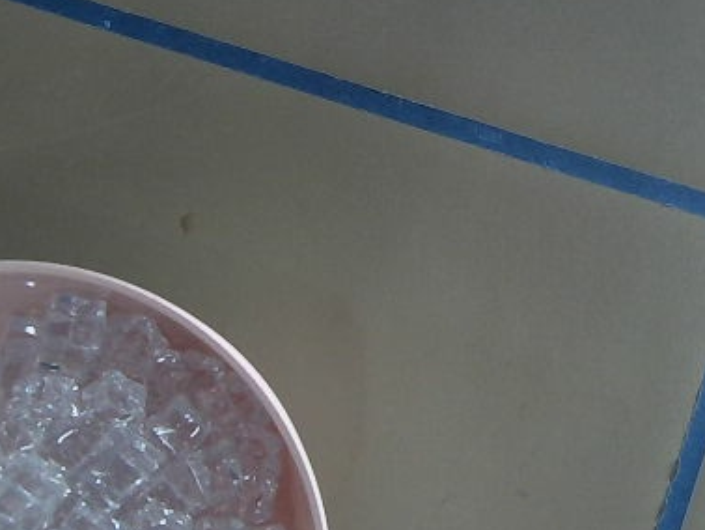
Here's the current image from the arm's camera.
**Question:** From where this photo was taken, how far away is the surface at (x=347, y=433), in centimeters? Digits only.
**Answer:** 36.8

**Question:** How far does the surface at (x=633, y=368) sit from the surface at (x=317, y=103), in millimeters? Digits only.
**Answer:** 174

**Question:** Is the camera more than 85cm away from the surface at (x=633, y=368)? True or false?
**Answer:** False

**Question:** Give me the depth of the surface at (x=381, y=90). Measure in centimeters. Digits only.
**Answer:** 36.3

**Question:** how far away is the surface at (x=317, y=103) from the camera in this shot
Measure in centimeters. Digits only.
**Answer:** 36.5

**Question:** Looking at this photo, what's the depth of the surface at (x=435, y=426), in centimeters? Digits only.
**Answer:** 36.5

